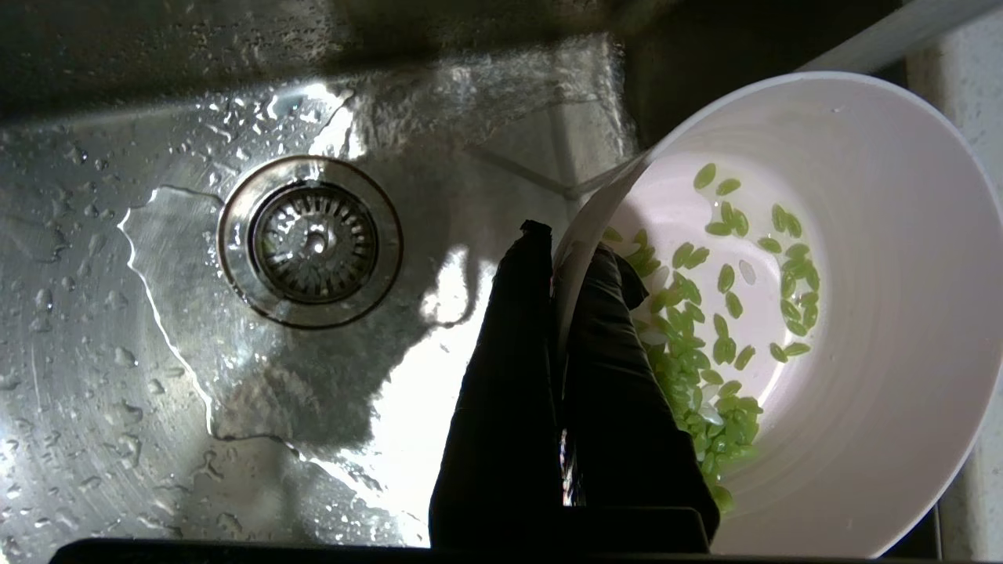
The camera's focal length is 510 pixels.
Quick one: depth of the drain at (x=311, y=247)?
35 cm.
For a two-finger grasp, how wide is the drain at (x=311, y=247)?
12 cm.
